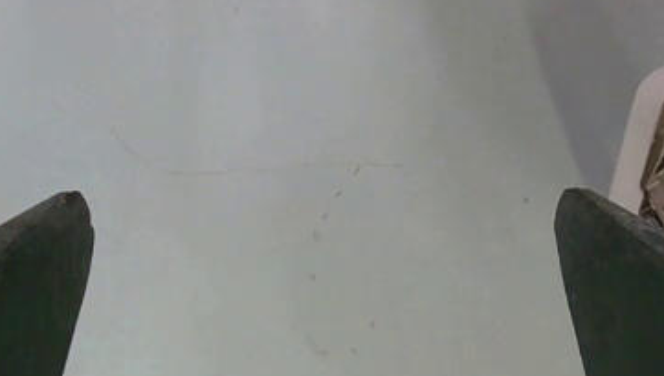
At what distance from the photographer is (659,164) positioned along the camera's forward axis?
1.355 ft

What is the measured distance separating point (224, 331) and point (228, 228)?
0.054 m

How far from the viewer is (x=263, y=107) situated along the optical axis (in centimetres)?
45.8

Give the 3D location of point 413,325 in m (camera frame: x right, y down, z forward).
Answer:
(0.043, 0.071, 0.419)

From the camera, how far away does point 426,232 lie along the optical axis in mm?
442

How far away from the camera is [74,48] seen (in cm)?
45.5

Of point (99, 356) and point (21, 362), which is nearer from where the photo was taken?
point (21, 362)

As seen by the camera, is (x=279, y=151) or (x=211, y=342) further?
(x=279, y=151)

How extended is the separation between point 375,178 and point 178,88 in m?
0.125

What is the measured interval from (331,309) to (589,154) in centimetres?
19.0

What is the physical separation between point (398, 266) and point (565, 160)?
12.9 centimetres

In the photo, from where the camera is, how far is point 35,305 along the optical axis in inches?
4.81

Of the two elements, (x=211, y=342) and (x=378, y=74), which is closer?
(x=211, y=342)

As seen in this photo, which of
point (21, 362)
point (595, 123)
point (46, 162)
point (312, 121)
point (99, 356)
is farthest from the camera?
point (595, 123)

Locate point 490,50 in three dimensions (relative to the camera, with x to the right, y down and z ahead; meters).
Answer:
(0.102, -0.089, 0.502)

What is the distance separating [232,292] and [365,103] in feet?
0.457

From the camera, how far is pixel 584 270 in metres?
0.134

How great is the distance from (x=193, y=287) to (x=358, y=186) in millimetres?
107

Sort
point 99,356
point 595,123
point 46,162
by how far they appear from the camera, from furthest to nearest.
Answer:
point 595,123 > point 46,162 > point 99,356

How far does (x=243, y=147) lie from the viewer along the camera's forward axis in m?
0.446

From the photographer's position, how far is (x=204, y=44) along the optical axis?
47.0 centimetres

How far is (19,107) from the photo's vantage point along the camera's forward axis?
1.424 ft

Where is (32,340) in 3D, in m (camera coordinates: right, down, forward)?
(-0.045, 0.023, 0.122)
